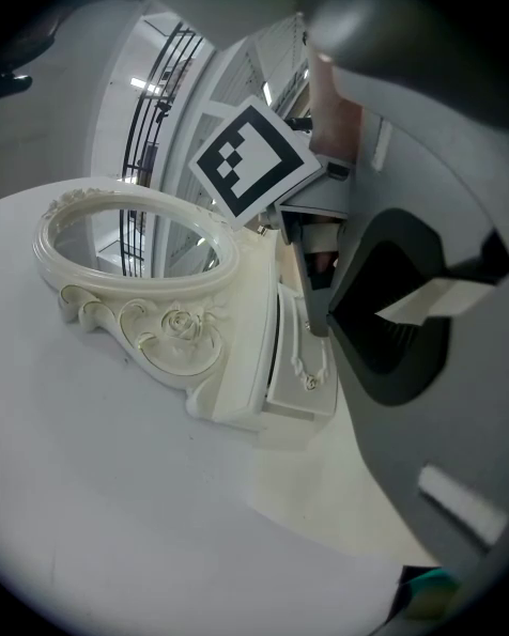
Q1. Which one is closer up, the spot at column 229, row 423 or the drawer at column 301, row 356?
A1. The drawer at column 301, row 356

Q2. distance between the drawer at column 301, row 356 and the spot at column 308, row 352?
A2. 1.2 cm

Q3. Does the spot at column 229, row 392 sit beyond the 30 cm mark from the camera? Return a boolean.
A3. False

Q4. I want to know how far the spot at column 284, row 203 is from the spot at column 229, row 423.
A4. 27.5 cm

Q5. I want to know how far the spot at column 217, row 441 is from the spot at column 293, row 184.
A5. 30.7 cm

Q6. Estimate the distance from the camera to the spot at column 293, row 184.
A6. 6.8 cm

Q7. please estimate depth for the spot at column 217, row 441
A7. 21.1 cm

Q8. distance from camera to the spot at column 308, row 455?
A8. 14.2 cm

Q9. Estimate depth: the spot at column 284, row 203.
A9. 7.5 cm

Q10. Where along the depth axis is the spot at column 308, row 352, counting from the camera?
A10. 15.8 cm

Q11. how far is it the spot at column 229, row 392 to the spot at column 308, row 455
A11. 11.9 cm

